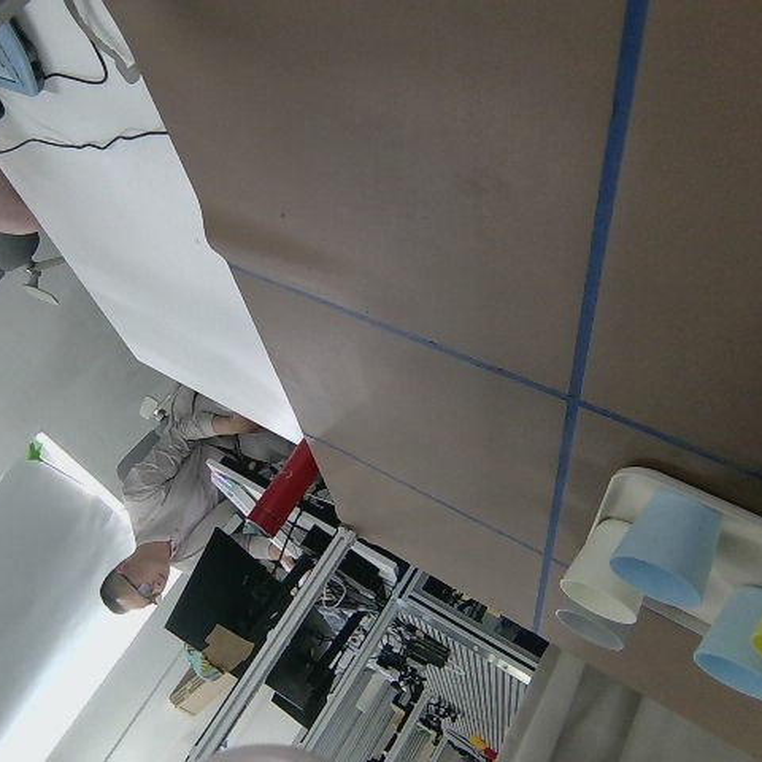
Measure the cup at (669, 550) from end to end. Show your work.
Actual span ≈ 9.8 cm
Opposite edges: (649, 596), (693, 499)
Span in the image = sqrt((693 - 649)^2 + (596 - 499)^2) = 107 px
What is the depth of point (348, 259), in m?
0.677
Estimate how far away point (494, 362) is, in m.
0.671
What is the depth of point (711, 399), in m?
0.534
